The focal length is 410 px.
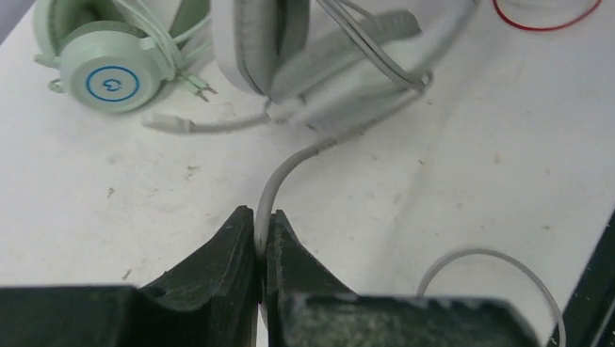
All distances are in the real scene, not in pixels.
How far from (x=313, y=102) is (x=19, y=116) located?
1.318 ft

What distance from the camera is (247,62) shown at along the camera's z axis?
289 mm

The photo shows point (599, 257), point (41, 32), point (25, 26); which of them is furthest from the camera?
point (25, 26)

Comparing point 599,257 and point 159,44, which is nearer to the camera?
point 599,257

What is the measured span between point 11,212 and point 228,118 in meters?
0.274

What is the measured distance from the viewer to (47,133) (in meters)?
0.463

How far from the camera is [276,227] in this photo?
0.121m

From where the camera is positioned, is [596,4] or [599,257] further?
[596,4]

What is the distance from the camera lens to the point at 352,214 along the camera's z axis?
0.388 m

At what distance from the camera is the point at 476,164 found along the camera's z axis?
38.6 cm

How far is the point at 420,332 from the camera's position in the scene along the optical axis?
0.107 feet

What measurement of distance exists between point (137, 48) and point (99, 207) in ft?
0.574

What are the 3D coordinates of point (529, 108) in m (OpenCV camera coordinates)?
(0.207, -0.061, 0.394)

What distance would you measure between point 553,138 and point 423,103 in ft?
0.386

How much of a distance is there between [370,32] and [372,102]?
49mm

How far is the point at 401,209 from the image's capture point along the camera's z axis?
384mm

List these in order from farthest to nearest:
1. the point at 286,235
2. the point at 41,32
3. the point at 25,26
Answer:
the point at 25,26
the point at 41,32
the point at 286,235

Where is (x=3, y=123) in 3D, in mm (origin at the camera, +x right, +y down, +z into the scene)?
(-379, -62, 476)

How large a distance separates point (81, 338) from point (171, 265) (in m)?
0.394

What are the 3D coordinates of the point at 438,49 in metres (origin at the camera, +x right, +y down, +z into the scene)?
(0.085, -0.081, 0.271)

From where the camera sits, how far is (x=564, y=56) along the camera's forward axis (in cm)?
40.3

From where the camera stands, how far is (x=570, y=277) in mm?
350

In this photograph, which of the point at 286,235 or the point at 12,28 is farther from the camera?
the point at 12,28
